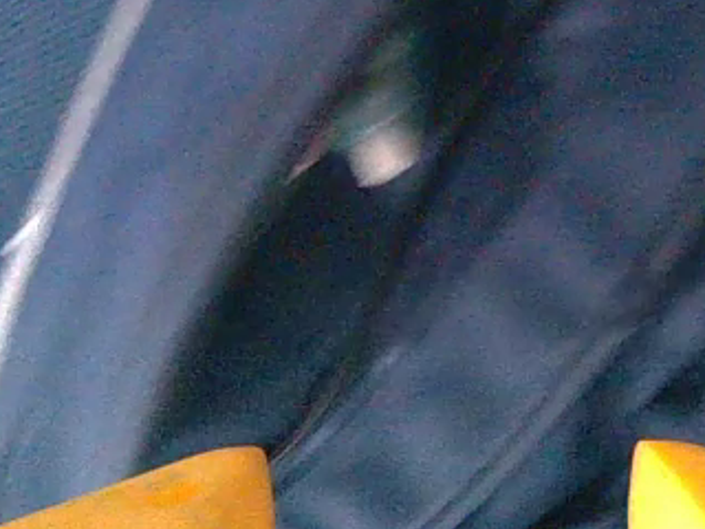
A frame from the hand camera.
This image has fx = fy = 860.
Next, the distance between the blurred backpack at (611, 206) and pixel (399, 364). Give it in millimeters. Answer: Close to 56 millimeters.
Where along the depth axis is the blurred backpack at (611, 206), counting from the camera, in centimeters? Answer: Its depth is about 17.2 centimeters.
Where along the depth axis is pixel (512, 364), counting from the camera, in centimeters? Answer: 18.2 centimeters, roughly.
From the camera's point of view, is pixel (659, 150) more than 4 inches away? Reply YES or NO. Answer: YES
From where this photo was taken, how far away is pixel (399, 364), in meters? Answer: That's 0.189 meters.
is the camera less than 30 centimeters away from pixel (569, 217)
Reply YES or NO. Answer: YES
